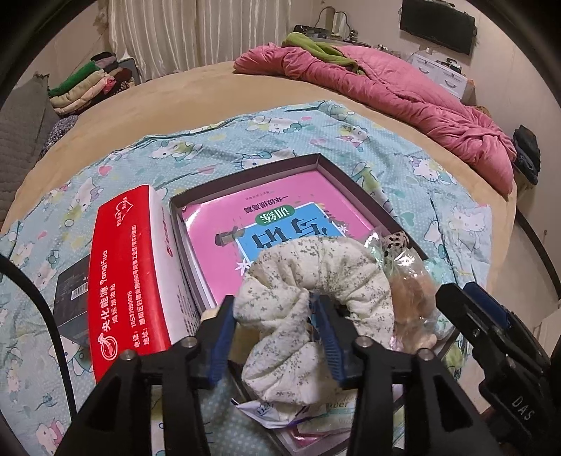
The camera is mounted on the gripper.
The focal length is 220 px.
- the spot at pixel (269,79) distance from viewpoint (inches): 28.0
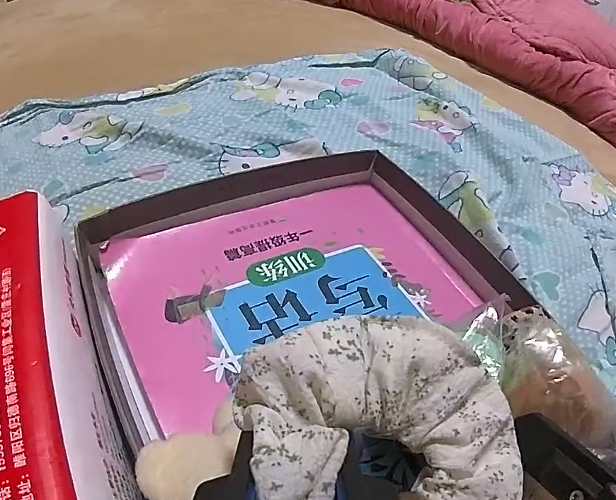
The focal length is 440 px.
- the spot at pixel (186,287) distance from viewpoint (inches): 9.6
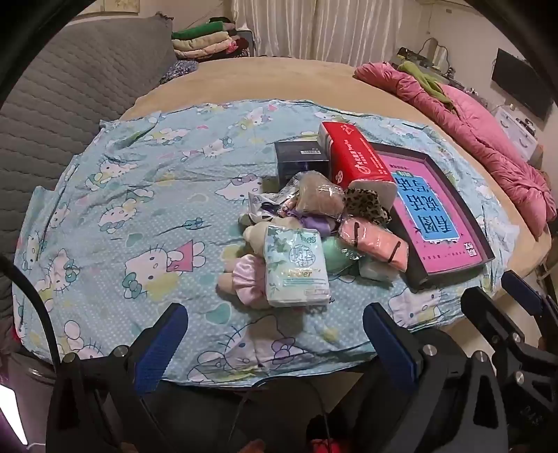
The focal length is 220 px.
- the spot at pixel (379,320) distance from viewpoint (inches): 3.7
